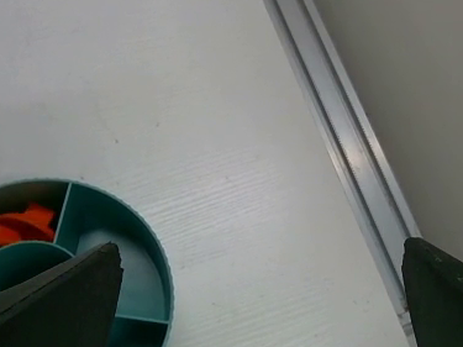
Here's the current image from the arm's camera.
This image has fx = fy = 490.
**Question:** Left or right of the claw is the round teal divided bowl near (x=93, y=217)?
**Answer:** Looks like left.

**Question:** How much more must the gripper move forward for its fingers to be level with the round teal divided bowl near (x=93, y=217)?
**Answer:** The round teal divided bowl near (x=93, y=217) is 11.3cm ahead.

